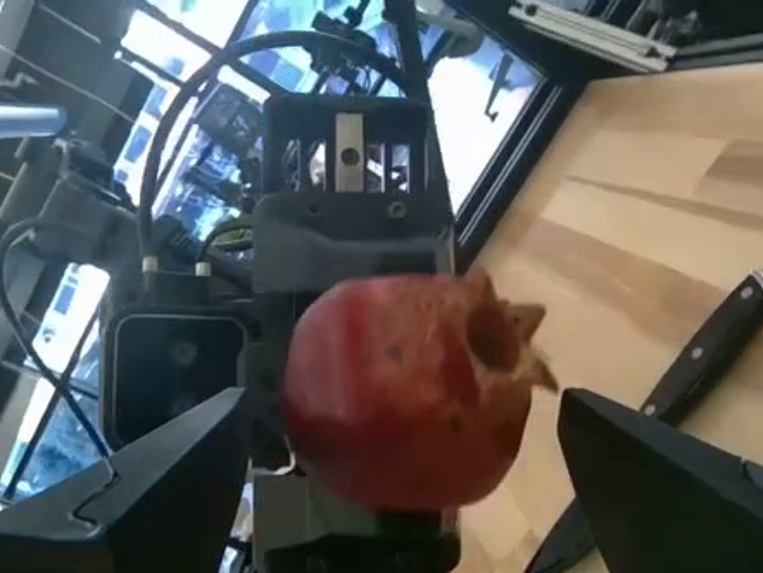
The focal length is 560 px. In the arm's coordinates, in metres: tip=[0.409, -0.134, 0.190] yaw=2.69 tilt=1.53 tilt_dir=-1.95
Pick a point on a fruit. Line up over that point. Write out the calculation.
Fruit: at (406, 389)
Where the gripper would land: right of the image
Error right in the image ≈ 0.007 m (measured parallel to the ground, though from here the point appears left of the landing spot)
Error up in the image ≈ -0.009 m
Image right, in the arm's axes = (cos(yaw), sin(yaw)) = (cos(2.69), sin(2.69)) = (-0.900, 0.436)
Image up, in the arm's axes = (-sin(yaw), cos(yaw)) = (-0.436, -0.900)
Move = error right × image right + error up × image up = 0.007 × (-0.900, 0.436) + (-0.009) × (-0.436, -0.900) = (-0.002, 0.011) m
Target = tip + move = (0.409, -0.134) + (-0.002, 0.011) = (0.407, -0.123) m
Distance to move = √((-0.002)² + 0.011²) = 0.011 m
Lined up to begin with (within 0.02 m)? 0.011 < 0.02, so yes
